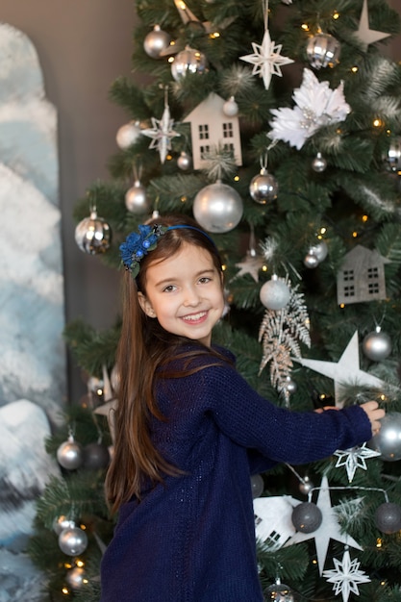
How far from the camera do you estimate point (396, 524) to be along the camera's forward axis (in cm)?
144

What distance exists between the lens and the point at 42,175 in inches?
84.2

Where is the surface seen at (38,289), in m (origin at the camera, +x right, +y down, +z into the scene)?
(-0.46, -0.03, 2.12)

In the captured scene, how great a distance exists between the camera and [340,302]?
63.9 inches

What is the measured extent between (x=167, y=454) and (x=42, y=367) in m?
0.98

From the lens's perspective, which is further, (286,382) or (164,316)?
(286,382)

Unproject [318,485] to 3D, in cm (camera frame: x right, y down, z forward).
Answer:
(26, 41, 165)

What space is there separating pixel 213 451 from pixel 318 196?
64cm

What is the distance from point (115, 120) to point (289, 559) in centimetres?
138

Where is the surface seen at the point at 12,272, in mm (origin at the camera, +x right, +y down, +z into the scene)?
(-536, -81, 2109)

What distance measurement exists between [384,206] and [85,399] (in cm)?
99

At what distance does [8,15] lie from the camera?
7.20 feet

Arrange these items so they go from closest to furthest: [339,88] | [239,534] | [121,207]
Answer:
[239,534] < [339,88] < [121,207]

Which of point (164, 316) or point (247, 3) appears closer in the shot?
point (164, 316)

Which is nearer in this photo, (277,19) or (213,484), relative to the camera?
(213,484)

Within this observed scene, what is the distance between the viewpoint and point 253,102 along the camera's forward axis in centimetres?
163

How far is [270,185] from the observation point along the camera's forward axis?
156 centimetres

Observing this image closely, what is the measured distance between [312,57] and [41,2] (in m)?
1.04

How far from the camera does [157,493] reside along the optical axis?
4.06 feet

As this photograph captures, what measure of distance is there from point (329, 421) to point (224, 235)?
1.79ft

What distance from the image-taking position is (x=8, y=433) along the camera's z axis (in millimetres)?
2084

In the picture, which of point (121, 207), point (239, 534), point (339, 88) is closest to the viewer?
point (239, 534)

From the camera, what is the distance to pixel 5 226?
6.91ft
